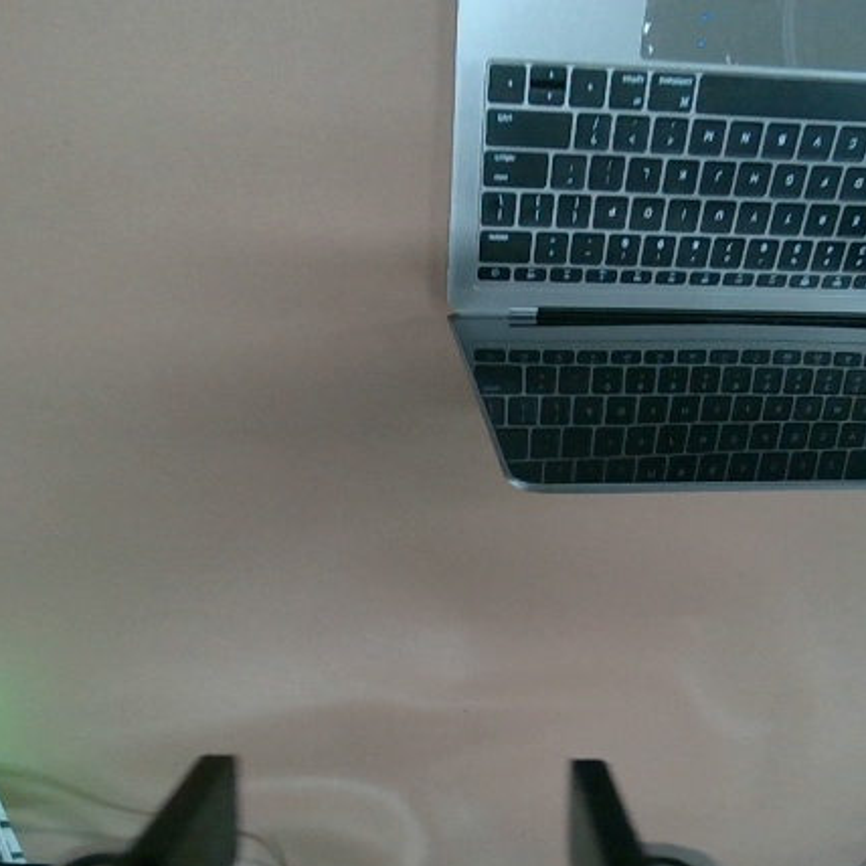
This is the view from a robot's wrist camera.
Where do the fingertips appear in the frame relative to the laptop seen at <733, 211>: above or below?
below
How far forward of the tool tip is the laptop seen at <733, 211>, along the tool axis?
25.1 cm
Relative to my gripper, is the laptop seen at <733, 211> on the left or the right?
right
